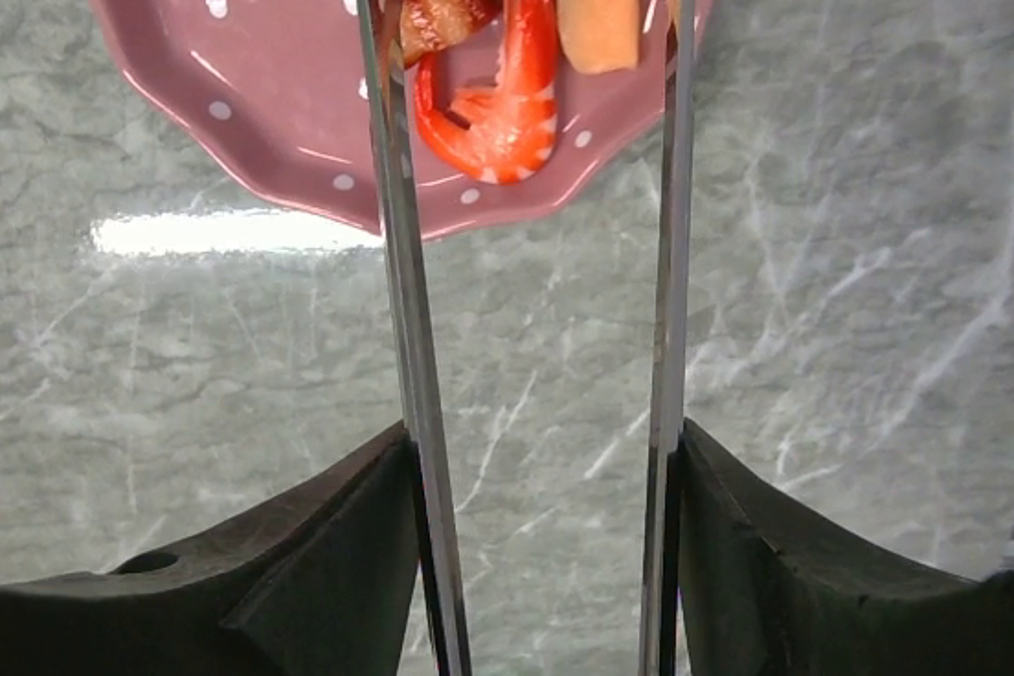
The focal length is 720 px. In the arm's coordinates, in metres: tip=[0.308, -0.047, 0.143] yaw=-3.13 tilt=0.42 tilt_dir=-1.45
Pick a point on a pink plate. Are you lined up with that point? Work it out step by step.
Pink plate: at (221, 2)
Going straight down, the gripper lands at: (579, 235)
Error right in the picture: about -0.112 m
Error up in the picture: about 0.080 m
Picture right, in the arm's axes = (cos(yaw), sin(yaw)) = (cos(-3.13), sin(-3.13)) = (-1.000, -0.012)
Picture up, in the arm's axes = (-sin(yaw), cos(yaw)) = (0.012, -1.000)
Move = error right * picture right + error up * picture up = -0.112 * (-1.000, -0.012) + 0.080 * (0.012, -1.000) = (0.113, -0.079) m
Target = tip + move = (0.308, -0.047) + (0.113, -0.079) = (0.421, -0.126) m
Distance to move = sqrt(0.113^2 + (-0.079)^2) = 0.138 m
Lined up (within 0.02 m)? 0.138 >= 0.02, so no
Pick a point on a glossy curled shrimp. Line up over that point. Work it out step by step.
Glossy curled shrimp: at (504, 144)
Going straight down, the gripper lands at: (579, 235)
Error right in the picture: about -0.024 m
Error up in the picture: about 0.037 m
Picture right, in the arm's axes = (cos(yaw), sin(yaw)) = (cos(-3.13), sin(-3.13)) = (-1.000, -0.012)
Picture up, in the arm's axes = (-sin(yaw), cos(yaw)) = (0.012, -1.000)
Move = error right * picture right + error up * picture up = -0.024 * (-1.000, -0.012) + 0.037 * (0.012, -1.000) = (0.024, -0.037) m
Target = tip + move = (0.308, -0.047) + (0.024, -0.037) = (0.332, -0.084) m
Distance to move = sqrt(0.024^2 + (-0.037)^2) = 0.044 m
Lined up before moving (within 0.02 m)? 0.044 >= 0.02, so no
